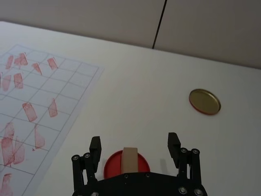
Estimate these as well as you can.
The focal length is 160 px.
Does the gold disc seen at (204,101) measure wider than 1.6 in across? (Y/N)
Y
